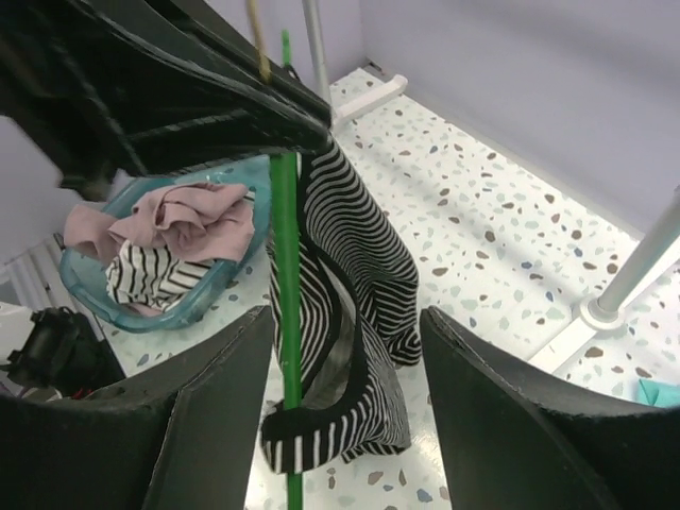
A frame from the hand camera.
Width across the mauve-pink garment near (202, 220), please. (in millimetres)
107 mm
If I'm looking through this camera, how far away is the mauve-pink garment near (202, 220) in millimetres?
614 mm
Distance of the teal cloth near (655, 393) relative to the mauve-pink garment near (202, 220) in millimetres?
630 mm
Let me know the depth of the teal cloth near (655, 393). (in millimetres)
490 mm
